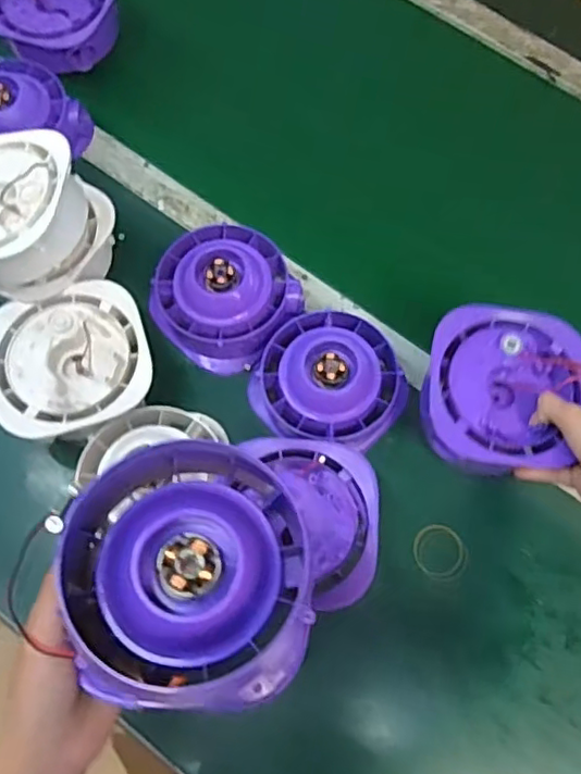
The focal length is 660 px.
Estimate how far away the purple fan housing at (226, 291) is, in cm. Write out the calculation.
Endpoints: (270, 240), (173, 345)
True size ≈ 14.2 cm
Size in the image = √((270 − 173)² + (345 − 240)²) = 143 px
Depth = focal length × true size ÷ size in the image = 660 × 14.2 ÷ 143 = 65.5 cm
